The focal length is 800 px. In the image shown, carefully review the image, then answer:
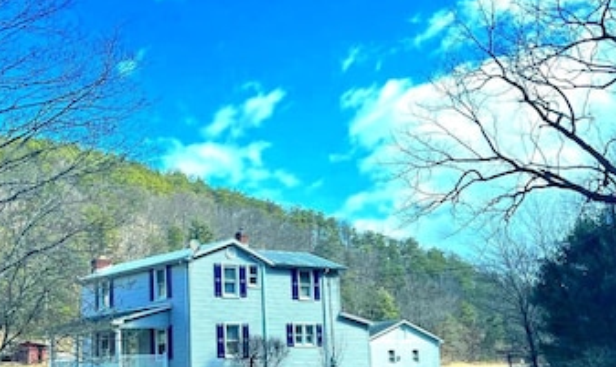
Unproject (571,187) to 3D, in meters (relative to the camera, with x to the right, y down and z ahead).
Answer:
(6.83, 0.09, 21.64)

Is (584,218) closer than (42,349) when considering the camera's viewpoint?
Yes

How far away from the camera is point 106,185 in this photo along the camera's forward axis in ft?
63.2

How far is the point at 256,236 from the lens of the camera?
7777 cm

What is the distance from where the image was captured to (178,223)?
70.0m

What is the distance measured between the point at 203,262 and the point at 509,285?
59.6 ft

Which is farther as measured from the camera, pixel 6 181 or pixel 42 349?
pixel 42 349

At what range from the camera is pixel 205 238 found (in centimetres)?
6201

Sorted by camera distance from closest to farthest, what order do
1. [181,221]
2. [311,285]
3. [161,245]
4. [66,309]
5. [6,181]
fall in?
[6,181]
[66,309]
[311,285]
[161,245]
[181,221]

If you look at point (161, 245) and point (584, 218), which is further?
point (161, 245)

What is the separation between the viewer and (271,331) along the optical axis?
3618cm

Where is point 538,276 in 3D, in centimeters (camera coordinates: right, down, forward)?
(947, 385, 3427)

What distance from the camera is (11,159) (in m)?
18.0

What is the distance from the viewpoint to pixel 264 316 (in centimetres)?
3614

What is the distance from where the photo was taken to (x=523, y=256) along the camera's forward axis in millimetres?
42171

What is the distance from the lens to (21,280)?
71.6ft

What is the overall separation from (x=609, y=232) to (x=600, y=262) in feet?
3.73

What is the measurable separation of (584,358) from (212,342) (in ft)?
47.9

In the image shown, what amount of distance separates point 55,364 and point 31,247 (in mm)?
11610

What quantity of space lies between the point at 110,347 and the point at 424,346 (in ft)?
72.4

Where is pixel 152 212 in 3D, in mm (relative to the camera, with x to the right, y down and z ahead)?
(-12668, 2391, 64579)

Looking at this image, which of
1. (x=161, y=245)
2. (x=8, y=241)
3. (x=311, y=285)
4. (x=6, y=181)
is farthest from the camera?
(x=161, y=245)

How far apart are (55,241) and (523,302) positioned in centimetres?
2905
